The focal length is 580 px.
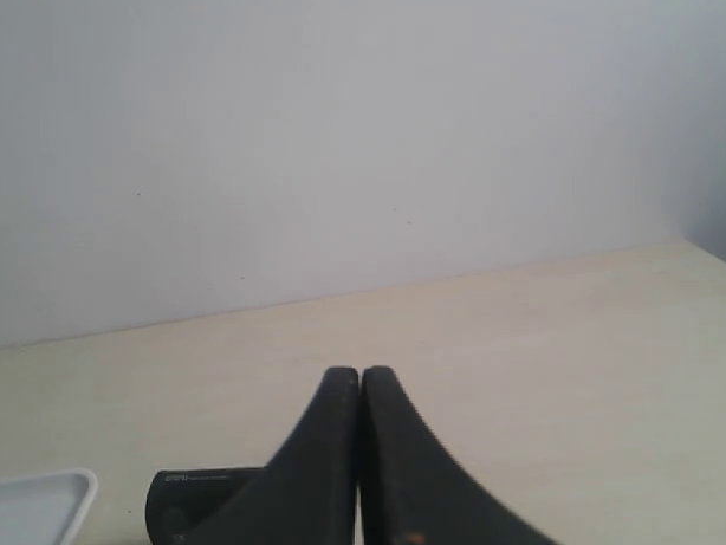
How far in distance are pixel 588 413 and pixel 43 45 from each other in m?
0.606

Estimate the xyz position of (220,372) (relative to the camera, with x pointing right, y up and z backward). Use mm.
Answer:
(-145, -102, -596)

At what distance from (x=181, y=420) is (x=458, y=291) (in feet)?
1.101

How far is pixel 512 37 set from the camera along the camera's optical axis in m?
0.604

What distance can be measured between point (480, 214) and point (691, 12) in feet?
0.981

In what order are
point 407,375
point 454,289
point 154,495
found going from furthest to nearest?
point 454,289, point 407,375, point 154,495

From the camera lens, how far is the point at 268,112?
61.9cm

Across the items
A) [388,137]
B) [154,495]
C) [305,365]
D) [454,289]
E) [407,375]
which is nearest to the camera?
[154,495]

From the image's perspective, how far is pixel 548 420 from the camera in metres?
0.465

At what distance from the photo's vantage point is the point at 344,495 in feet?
0.247

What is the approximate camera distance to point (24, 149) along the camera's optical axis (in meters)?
0.617

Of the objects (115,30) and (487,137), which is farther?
(487,137)

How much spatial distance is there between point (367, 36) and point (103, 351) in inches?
18.02

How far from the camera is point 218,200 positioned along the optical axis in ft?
2.159

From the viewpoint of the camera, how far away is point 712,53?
628 mm

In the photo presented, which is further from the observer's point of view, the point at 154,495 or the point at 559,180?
the point at 559,180

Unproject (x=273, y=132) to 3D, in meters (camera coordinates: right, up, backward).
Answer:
(-0.097, 0.152, -0.629)

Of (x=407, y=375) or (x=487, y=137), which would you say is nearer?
(x=407, y=375)

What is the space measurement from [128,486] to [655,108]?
64.3 centimetres

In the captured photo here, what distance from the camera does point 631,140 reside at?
664 millimetres

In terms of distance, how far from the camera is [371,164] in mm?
654

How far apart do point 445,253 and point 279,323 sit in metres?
0.216

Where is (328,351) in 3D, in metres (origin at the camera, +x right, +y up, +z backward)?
(-0.036, -0.082, -0.604)
